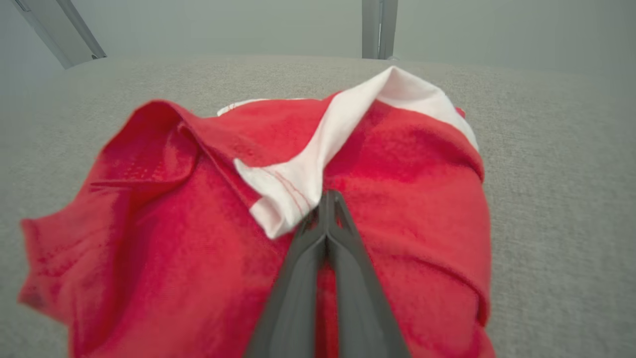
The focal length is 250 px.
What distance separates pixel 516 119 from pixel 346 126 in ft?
0.521

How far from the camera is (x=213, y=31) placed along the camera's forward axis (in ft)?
2.173

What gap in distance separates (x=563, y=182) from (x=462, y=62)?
481mm

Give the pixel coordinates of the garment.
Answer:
(198, 224)

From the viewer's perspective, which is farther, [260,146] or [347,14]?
[347,14]

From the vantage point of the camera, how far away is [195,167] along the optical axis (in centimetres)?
12.5

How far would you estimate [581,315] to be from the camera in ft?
0.312

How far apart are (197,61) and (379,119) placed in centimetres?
33.5

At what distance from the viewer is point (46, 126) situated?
26.3 centimetres

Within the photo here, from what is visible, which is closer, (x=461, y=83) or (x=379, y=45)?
(x=461, y=83)

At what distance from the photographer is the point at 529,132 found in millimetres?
171

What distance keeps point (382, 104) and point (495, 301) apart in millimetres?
100

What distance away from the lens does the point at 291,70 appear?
281mm

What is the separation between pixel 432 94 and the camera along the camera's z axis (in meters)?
0.122

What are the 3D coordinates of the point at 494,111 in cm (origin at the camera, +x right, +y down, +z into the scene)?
(14.0, -5.4, 19.2)

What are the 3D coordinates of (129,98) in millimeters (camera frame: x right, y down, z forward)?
(-220, -95, 279)

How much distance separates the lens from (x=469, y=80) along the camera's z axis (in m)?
0.234

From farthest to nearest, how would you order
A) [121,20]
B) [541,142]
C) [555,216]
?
[121,20]
[541,142]
[555,216]
